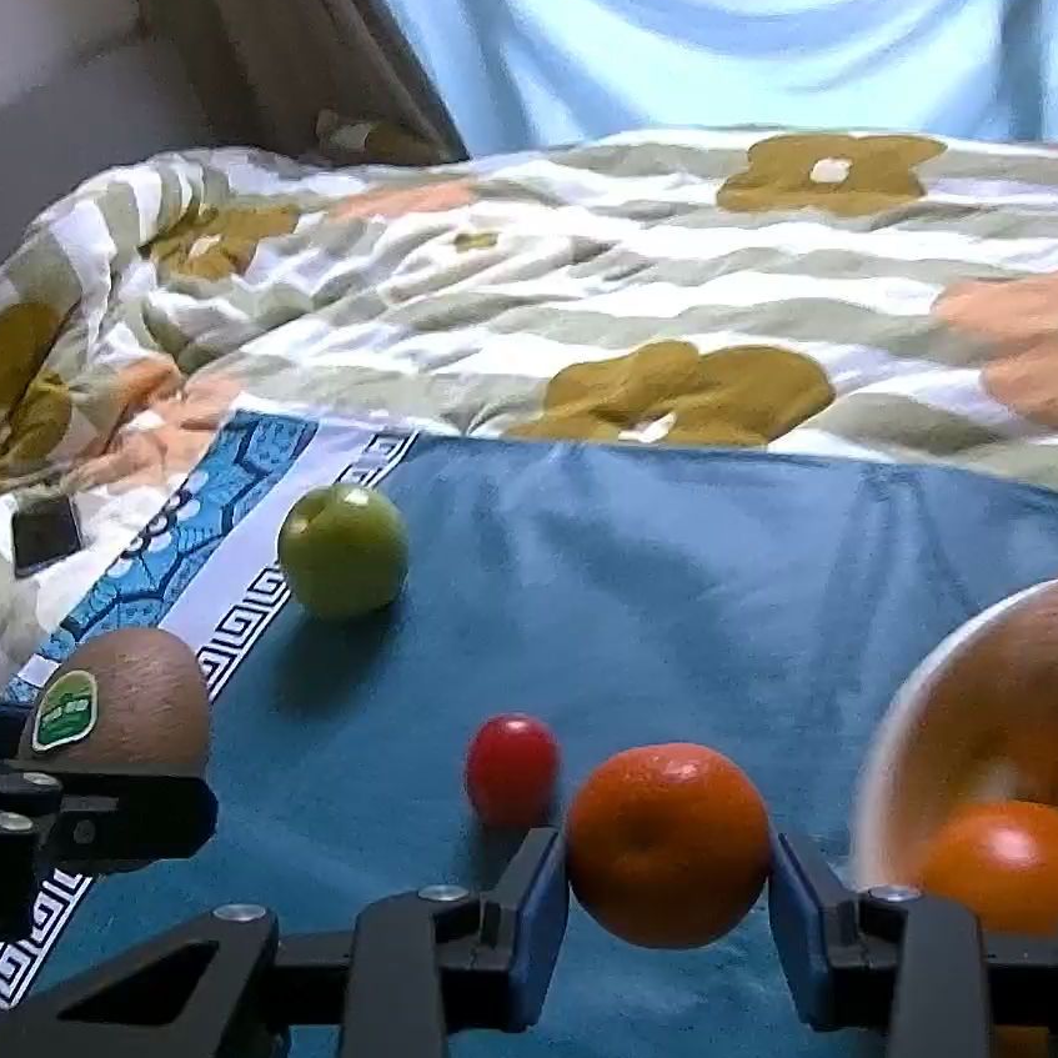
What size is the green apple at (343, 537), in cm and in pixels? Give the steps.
Actual size ≈ 5.1 cm
Edges: (343, 486), (343, 617)
Size in the image = 617 - 486 = 131 px
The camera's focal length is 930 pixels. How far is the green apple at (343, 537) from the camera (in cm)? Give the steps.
Depth = focal length × actual size / size in the image = 930 × 5.1 / 131 = 36.2 cm
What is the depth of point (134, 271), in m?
1.03
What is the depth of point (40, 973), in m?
0.27
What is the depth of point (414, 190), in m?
1.18
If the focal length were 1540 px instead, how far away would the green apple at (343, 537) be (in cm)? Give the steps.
Depth = focal length × actual size / size in the image = 1540 × 5.1 / 131 = 60.0 cm
